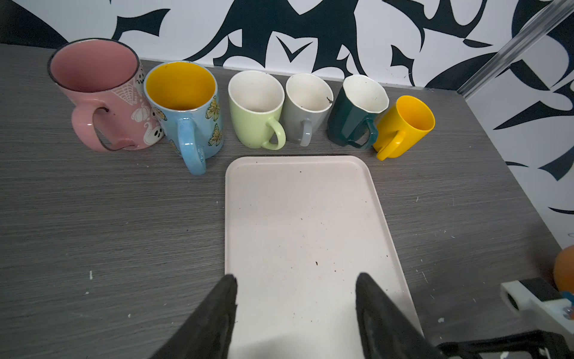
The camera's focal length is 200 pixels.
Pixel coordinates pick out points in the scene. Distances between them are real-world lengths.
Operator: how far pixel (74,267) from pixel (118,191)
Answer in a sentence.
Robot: The Euclidean distance from pixel (74,267) to pixel (118,191) measures 9.6 centimeters.
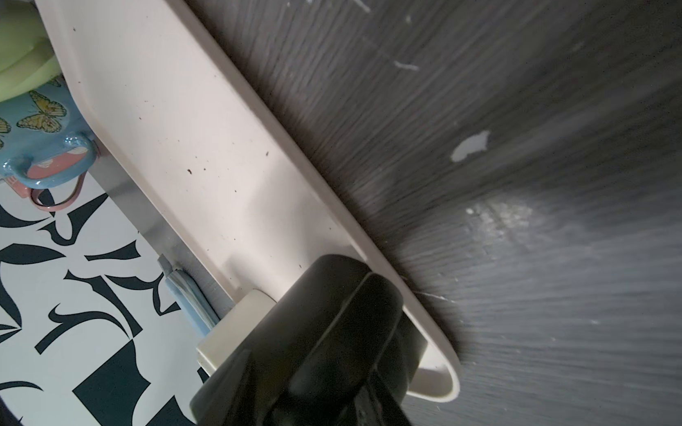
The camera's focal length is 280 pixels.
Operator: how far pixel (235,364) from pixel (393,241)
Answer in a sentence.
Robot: The Euclidean distance from pixel (235,364) to pixel (393,241) measures 8.1 centimeters.
